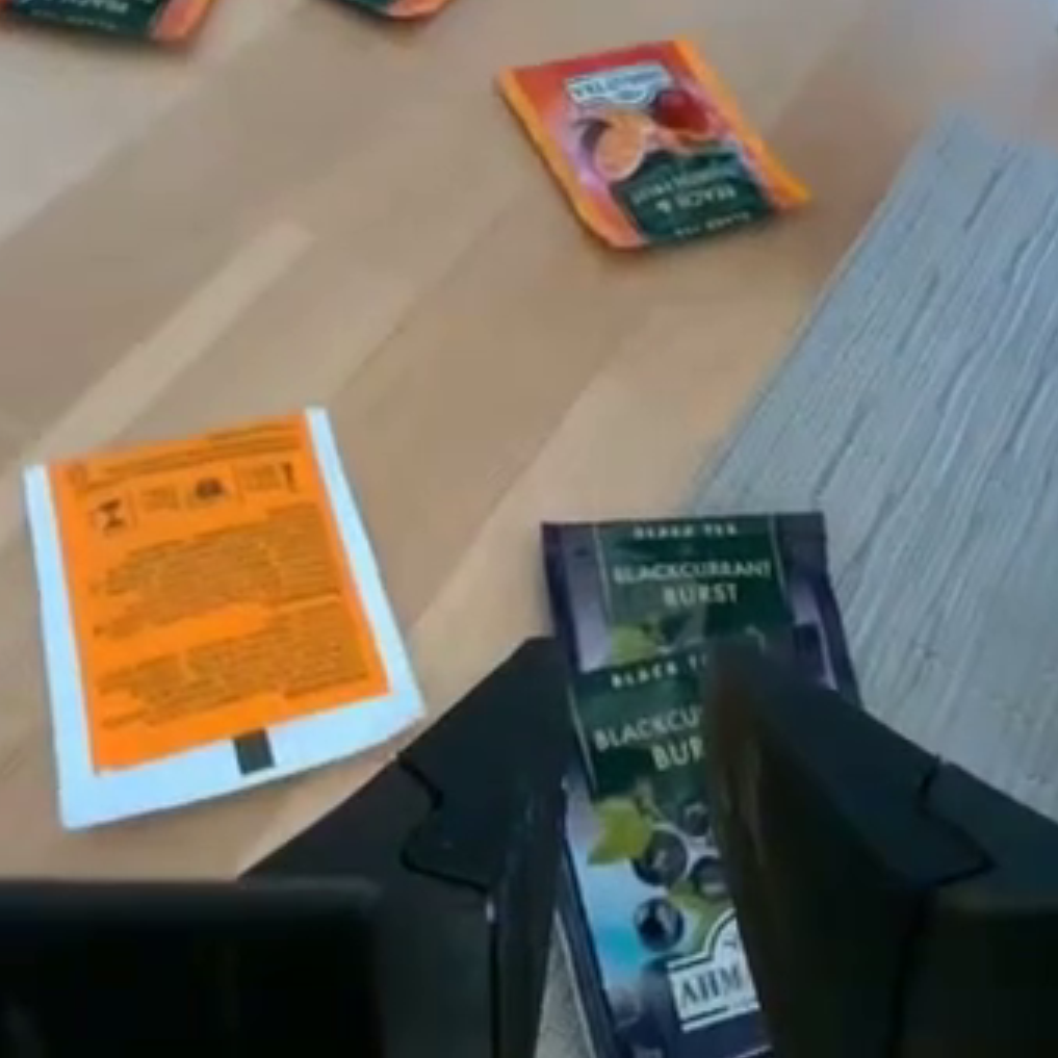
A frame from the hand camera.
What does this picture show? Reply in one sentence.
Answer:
It shows a black gripper over tea sachets lying on a wooden surface beside a grey wood-grained one.
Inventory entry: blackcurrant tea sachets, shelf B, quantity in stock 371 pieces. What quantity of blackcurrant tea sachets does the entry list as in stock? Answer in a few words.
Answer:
371 pieces
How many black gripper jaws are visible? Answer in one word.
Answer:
Two
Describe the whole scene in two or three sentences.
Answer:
Black gripper jaws reach over dark purple blackcurrant tea sachets near the edge of a grey, wood-grained surface. To the left, on a light wooden surface, lies a white-bordered sachet with an orange printed panel. Further back are a peach tea sachet and parts of other orange and green packets.
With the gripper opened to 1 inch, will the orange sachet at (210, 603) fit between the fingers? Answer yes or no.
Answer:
no
